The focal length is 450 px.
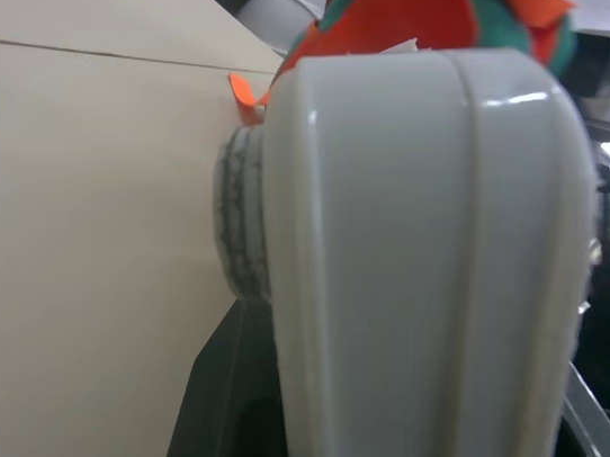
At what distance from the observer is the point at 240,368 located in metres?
0.06

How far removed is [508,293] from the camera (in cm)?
5.6

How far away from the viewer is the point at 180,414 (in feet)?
0.20

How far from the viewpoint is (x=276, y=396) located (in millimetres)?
61

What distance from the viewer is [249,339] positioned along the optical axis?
0.221 feet

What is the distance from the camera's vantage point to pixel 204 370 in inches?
2.54

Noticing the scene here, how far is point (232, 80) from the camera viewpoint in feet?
1.49
